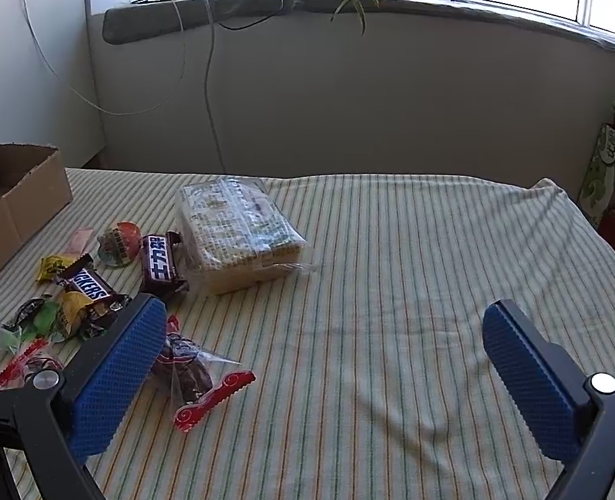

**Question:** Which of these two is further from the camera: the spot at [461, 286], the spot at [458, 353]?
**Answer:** spot at [461, 286]

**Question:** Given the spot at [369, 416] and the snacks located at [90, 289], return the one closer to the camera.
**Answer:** spot at [369, 416]

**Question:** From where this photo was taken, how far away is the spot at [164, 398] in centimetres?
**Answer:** 21.4

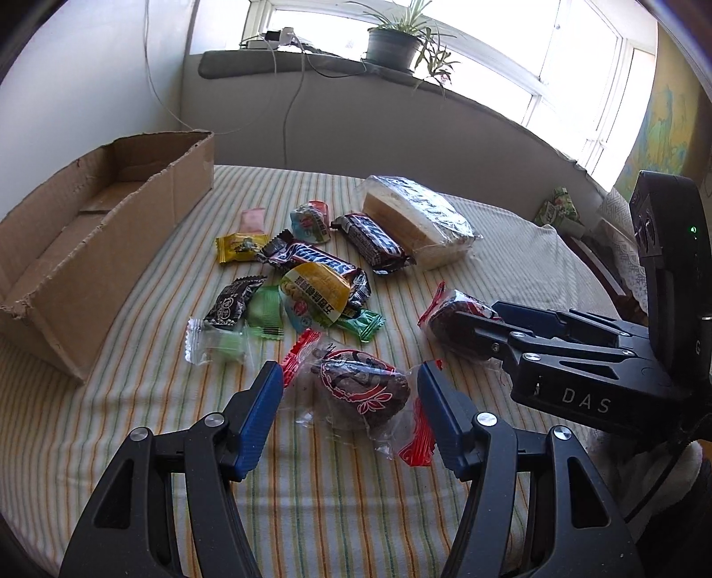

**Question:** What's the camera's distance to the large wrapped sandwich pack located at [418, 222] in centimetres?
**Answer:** 21.8

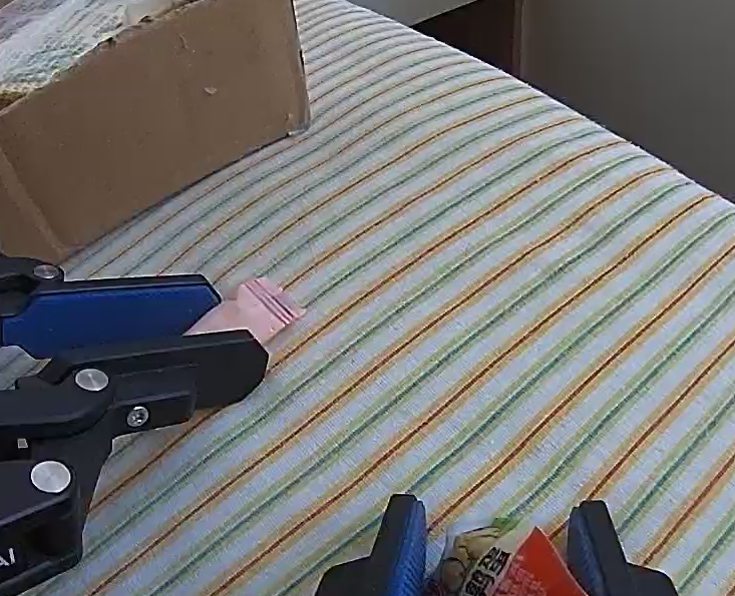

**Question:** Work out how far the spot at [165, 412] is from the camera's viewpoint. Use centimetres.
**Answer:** 12.4

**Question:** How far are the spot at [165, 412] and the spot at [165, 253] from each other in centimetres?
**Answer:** 7.6

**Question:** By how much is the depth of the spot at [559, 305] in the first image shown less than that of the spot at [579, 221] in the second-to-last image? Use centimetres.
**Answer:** 48.4

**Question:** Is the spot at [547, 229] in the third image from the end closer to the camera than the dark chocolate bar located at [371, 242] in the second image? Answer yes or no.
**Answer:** No

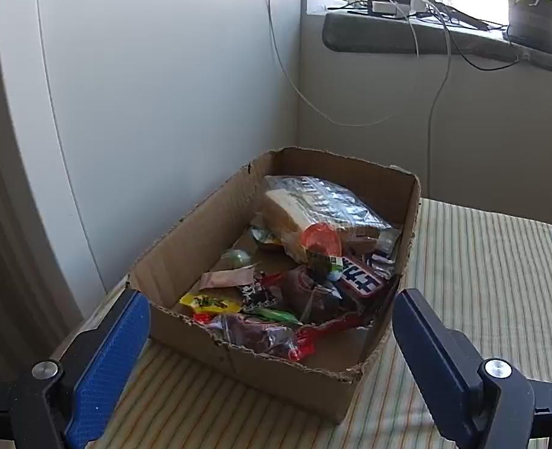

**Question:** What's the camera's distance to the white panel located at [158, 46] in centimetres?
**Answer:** 31.3

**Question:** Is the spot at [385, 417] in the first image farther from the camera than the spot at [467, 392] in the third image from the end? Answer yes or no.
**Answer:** Yes

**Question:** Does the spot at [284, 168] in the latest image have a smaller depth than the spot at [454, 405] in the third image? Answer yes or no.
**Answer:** No

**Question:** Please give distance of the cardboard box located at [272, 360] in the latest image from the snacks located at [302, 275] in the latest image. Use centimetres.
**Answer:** 9.6

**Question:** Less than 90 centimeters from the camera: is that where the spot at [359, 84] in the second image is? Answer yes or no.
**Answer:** Yes

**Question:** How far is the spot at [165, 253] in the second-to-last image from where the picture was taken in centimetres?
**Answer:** 18.7

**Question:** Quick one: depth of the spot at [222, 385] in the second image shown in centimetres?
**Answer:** 12.1

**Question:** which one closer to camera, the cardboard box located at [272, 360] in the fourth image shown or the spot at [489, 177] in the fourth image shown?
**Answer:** cardboard box located at [272, 360] in the fourth image shown

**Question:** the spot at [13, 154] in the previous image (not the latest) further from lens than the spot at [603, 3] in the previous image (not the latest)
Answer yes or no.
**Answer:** No

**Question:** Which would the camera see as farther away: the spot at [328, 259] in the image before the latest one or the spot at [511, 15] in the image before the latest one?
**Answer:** spot at [511, 15] in the image before the latest one

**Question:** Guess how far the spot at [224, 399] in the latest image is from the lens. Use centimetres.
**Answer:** 22.9

